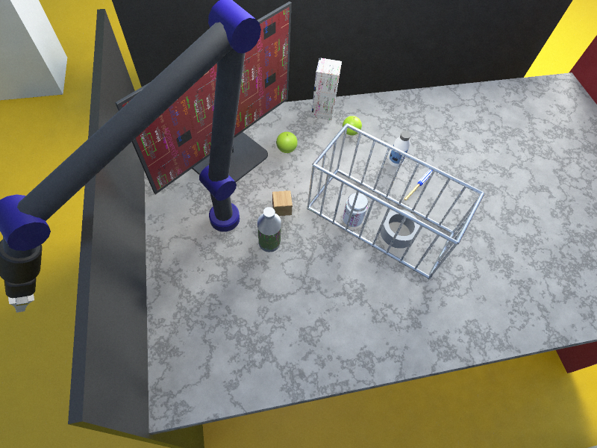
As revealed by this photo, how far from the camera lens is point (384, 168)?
1.376 m

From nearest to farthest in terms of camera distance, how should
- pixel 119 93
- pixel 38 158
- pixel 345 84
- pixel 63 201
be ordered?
1. pixel 63 201
2. pixel 119 93
3. pixel 345 84
4. pixel 38 158

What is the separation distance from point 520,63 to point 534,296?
1230 mm

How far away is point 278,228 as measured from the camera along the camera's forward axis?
3.622ft

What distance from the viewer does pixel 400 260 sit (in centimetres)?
119.1

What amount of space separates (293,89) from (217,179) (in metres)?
0.871

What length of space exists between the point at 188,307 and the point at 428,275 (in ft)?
2.186

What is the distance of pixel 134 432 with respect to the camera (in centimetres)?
84.4

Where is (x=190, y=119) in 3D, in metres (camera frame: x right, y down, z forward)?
(-0.284, -0.274, 1.094)

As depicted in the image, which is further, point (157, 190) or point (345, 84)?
point (345, 84)

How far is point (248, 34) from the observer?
2.485 ft

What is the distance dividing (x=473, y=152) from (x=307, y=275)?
74.6 centimetres

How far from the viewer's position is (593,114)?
1560mm

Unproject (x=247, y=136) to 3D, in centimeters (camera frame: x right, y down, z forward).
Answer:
(-17.3, -29.6, 140.3)

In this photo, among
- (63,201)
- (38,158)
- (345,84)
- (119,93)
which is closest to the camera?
(63,201)

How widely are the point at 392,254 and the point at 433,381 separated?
0.998m

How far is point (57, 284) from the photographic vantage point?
6.676 feet

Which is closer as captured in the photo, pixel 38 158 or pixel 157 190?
pixel 157 190

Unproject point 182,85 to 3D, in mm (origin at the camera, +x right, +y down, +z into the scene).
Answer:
(-207, -247, 742)

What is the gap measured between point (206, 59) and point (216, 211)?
49.9cm

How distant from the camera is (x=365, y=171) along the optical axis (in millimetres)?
1272

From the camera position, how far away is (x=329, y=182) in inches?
52.14

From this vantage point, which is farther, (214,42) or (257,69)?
(257,69)
